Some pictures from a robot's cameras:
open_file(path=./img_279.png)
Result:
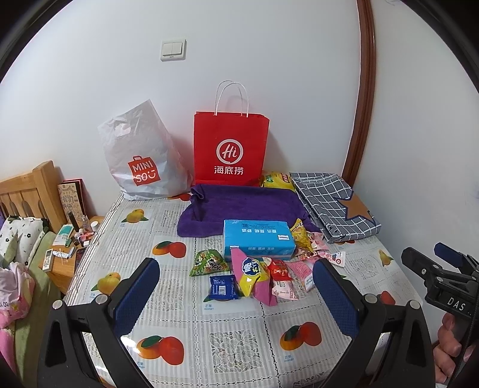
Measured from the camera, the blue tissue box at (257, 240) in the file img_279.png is 38.5 cm away.
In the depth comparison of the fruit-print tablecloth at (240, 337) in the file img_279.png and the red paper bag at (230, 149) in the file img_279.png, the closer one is the fruit-print tablecloth.
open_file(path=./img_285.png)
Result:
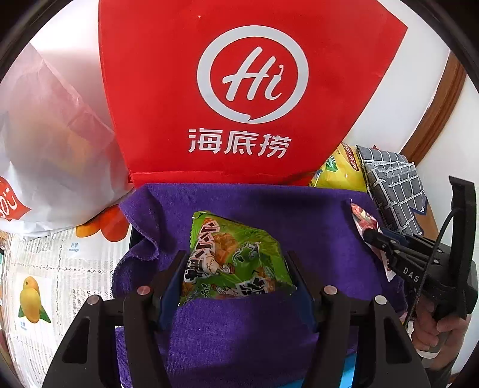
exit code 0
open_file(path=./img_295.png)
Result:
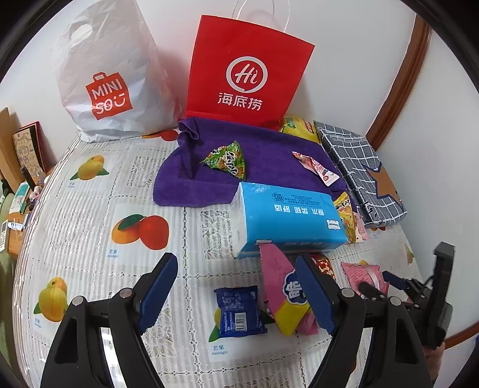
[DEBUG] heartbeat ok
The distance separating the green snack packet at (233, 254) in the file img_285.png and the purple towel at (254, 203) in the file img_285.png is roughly 13.0 cm.
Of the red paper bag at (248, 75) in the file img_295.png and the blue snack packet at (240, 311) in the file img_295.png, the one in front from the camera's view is the blue snack packet.
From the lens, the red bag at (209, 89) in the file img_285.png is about 11.4 cm away.
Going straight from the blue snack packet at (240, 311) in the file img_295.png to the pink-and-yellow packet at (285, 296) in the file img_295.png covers 5.3 cm.
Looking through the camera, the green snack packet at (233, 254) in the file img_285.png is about 9.3 cm away.
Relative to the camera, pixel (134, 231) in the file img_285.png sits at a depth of 15.4 cm.
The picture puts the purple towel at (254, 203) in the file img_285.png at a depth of 21.8 cm.
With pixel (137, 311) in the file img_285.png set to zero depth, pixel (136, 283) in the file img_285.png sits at 7.2 cm.
